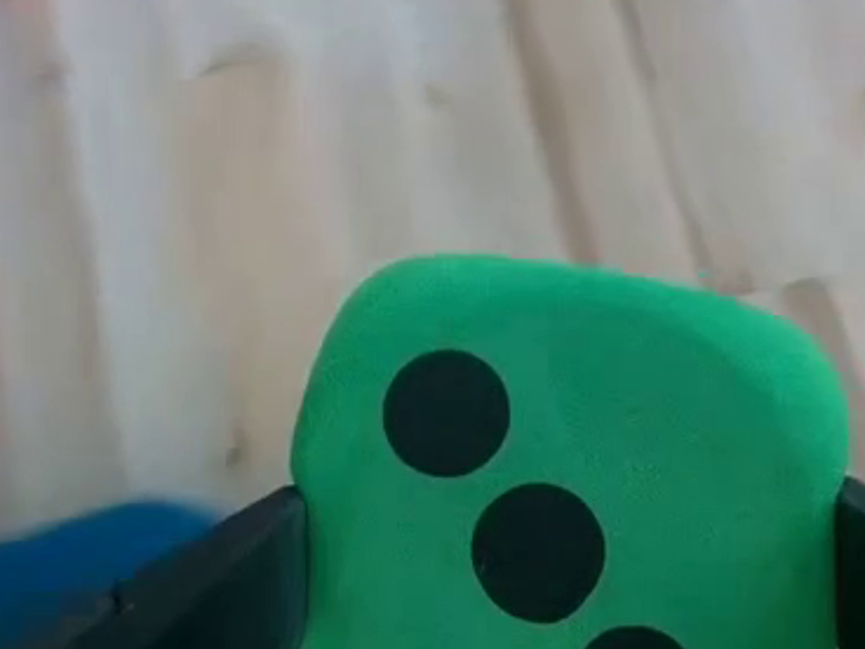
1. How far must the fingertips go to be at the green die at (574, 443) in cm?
1.6 centimeters
